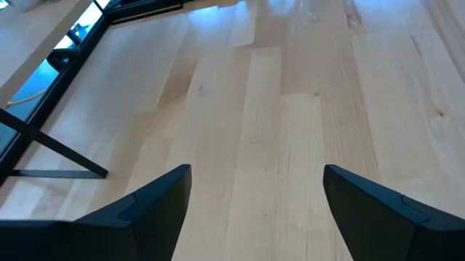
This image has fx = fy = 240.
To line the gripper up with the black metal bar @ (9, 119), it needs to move 21.5cm left.
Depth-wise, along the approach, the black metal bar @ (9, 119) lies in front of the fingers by 10.5cm.
